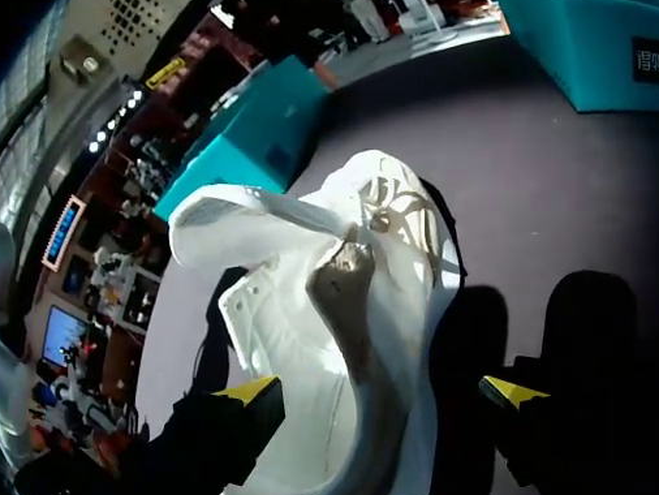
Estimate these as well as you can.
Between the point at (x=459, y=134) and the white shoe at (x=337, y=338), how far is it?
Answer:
About 26.6 cm apart.
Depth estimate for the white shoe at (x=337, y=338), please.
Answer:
Depth: 10.0 cm.
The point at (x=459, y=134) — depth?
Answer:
It's about 26.2 cm away.
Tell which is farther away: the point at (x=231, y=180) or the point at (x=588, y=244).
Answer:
The more distant is the point at (x=231, y=180).
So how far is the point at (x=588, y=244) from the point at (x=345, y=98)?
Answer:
About 50.7 cm, straight-line.
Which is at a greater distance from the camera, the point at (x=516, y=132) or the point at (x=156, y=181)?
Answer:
That's the point at (x=156, y=181).
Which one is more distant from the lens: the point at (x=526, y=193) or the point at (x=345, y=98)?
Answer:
The more distant is the point at (x=345, y=98).
